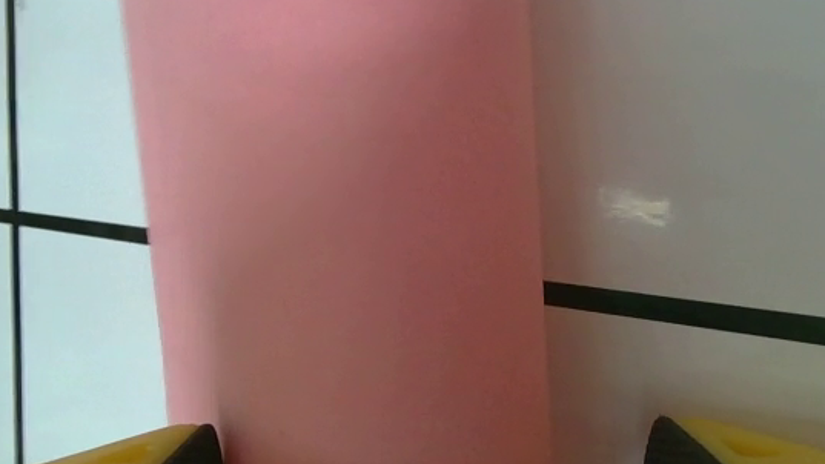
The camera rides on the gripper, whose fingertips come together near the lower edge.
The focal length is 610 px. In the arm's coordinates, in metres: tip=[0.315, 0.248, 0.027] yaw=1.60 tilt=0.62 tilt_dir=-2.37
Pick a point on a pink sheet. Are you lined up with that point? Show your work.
Pink sheet: pixel (344, 238)
Going straight down, the gripper lands at: (433, 453)
Offset right in the picture ≈ -0.007 m
Offset up in the picture ≈ 0.034 m
Picture right, in the arm's axes = (cos(yaw), sin(yaw)) = (cos(1.60), sin(1.60)) = (-0.029, 1.000)
Picture up, in the arm's axes = (-sin(yaw), cos(yaw)) = (-1.000, -0.029)
Move = offset right × picture right + offset up × picture up = -0.007 × (-0.029, 1.000) + 0.034 × (-1.000, -0.029) = (-0.034, -0.008) m
Goal = tip + move = (0.315, 0.248) + (-0.034, -0.008) = (0.281, 0.240) m
Distance to move = √((-0.034)² + (-0.008)²) = 0.035 m
Lined up (within 0.02 m)? 0.035 ≥ 0.02, so no
